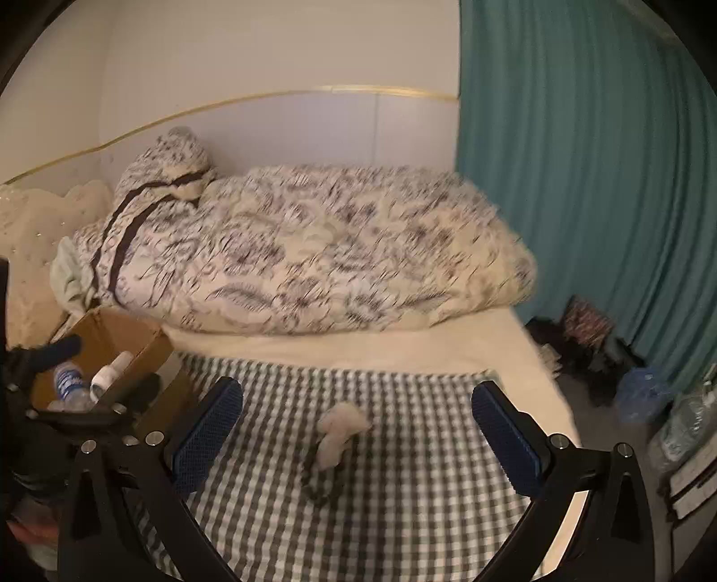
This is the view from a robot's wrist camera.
The estimated depth of the spot at column 559, row 176 from the camera is thirty-eight inches.
The spot at column 267, row 278 lies at roughly nineteen inches from the camera.
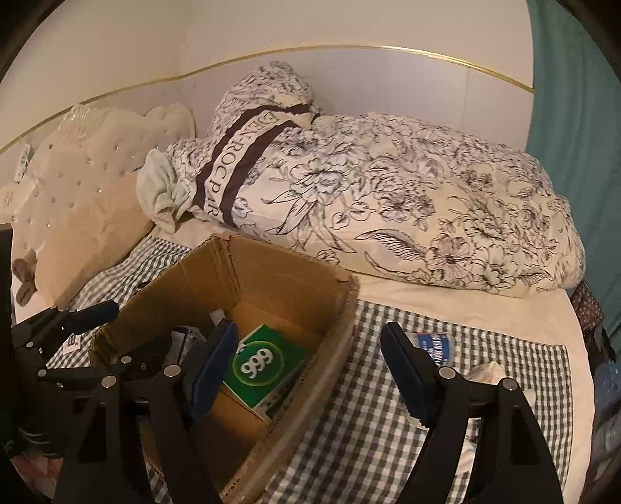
The estimated depth of the spot at column 249, row 92 from the camera is twenty-five inches.
The spot at column 257, row 244 lies at roughly thirteen inches from the camera.
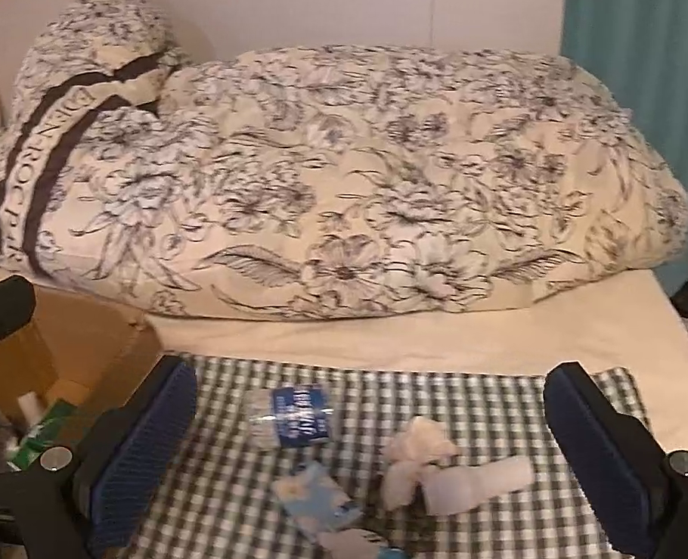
The estimated depth of the spot at column 587, row 358 from the camera is nineteen inches.
The spot at column 644, row 69 lies at roughly thirty-nine inches from the camera.
